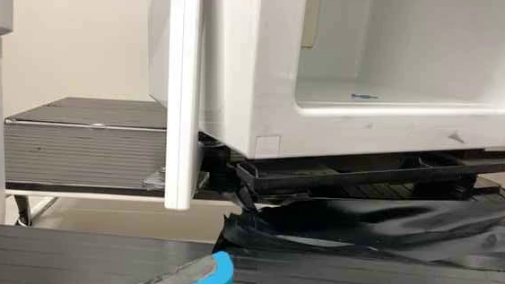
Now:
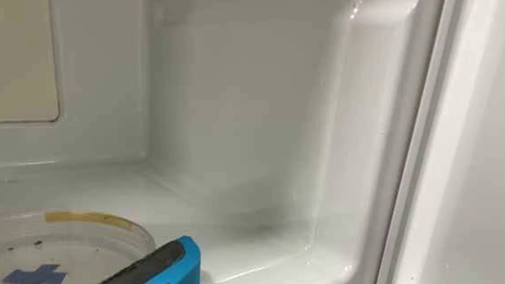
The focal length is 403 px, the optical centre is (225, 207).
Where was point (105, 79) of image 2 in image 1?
[340, 22]
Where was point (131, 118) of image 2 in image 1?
[349, 50]
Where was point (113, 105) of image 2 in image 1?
[341, 40]
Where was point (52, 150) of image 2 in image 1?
[302, 66]
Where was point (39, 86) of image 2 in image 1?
[305, 23]
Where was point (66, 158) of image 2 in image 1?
[308, 73]
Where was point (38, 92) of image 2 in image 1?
[304, 27]
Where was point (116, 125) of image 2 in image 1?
[339, 54]
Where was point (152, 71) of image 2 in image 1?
[368, 18]
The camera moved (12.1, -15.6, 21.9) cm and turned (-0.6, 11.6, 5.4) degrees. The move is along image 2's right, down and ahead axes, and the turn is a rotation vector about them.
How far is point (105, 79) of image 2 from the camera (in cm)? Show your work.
In image 1: (340, 22)
Lens distortion: small
Corrected for the turn = (340, 22) rotated by (0.6, -11.6, -5.4) degrees = (239, 17)
Disparity in x = 239 - 105 = 134 px
Pixels from centre = 239 - 225 = 14 px
Depth = (focal length * move right - pixels from centre * move ahead) / disparity = (403 * 12.1 - 14 * 21.9) / 134 = (4876.3 - 306.6) / 134 = 4569.7 / 134 = 34.1 cm
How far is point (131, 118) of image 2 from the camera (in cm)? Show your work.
In image 1: (349, 50)
Lens distortion: small
Corrected for the turn = (349, 50) rotated by (0.6, -11.6, -5.4) degrees = (249, 44)
Disparity in x = 249 - 131 = 118 px
Pixels from centre = 249 - 225 = 24 px
Depth = (focal length * move right - pixels from centre * move ahead) / disparity = (403 * 12.1 - 24 * 21.9) / 118 = (4876.3 - 525.6) / 118 = 4350.7 / 118 = 36.9 cm
